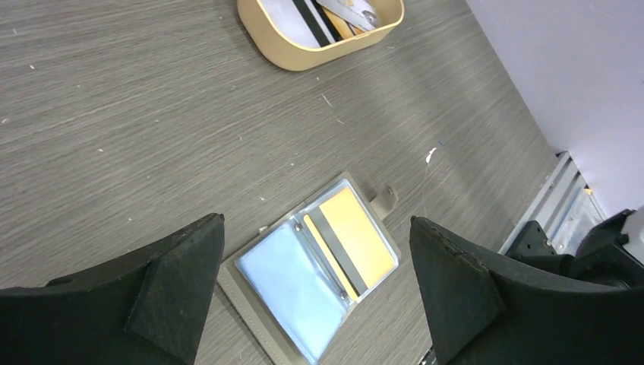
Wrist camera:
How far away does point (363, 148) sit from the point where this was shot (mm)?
348 mm

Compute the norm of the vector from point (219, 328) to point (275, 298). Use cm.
4.7 cm

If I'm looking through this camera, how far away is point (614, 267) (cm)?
29.1 cm

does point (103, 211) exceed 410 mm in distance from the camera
nope

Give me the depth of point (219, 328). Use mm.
236 mm

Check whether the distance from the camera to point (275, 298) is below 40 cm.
yep

